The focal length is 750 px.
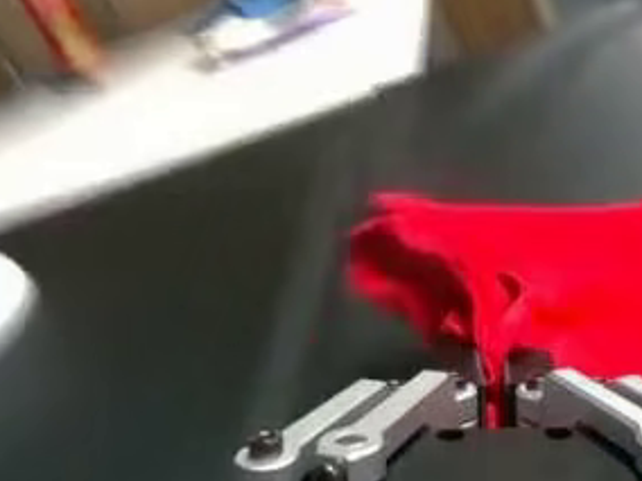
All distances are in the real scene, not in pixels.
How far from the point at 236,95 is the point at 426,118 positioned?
12.28 inches

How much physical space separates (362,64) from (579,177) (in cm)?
37.4

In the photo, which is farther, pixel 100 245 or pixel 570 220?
pixel 100 245

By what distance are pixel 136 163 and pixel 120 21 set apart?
741 millimetres

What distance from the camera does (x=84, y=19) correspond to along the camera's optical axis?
1370 mm

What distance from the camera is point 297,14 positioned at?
0.83 m

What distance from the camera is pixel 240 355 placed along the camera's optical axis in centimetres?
39.5

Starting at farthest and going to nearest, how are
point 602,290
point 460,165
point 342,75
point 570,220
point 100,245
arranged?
1. point 342,75
2. point 100,245
3. point 460,165
4. point 570,220
5. point 602,290

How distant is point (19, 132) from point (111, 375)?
2.324 feet

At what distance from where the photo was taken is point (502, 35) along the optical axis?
3.467ft

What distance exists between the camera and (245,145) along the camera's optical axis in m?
0.64

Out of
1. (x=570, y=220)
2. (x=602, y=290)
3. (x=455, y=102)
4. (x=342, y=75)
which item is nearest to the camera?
(x=602, y=290)

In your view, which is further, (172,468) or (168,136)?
(168,136)

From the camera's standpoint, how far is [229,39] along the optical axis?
865 mm

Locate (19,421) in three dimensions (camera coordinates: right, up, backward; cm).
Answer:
(-16.0, -9.7, -44.9)

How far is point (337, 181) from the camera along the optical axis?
503 millimetres

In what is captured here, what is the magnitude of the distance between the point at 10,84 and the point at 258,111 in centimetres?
88.2

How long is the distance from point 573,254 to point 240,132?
43.9 centimetres

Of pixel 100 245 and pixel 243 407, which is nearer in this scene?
pixel 243 407

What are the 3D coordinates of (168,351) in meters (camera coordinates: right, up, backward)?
(-0.080, -0.059, -0.432)

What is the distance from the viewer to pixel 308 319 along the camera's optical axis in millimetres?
390

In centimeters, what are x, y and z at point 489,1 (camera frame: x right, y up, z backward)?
(24.4, 34.9, -103.8)

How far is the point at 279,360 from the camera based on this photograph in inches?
14.80
